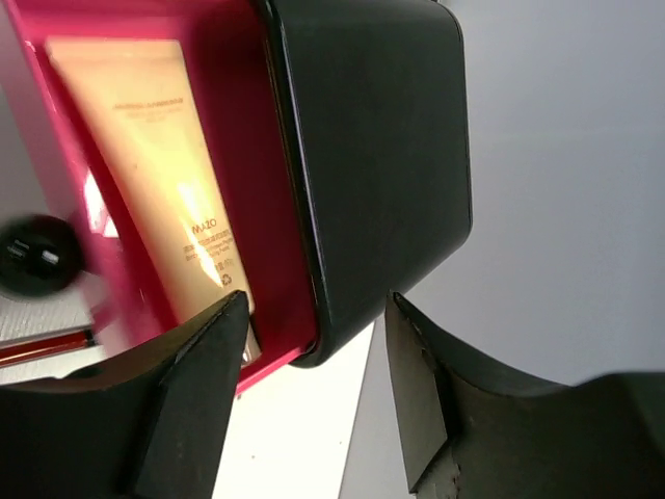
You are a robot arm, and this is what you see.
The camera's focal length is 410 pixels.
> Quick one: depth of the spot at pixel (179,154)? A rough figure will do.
17 cm
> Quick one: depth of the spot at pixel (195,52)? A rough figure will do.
18 cm
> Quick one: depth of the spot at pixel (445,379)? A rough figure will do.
8 cm
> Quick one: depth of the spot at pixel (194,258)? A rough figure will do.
18 cm
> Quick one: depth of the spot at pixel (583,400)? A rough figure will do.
4 cm
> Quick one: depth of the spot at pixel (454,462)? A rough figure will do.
7 cm
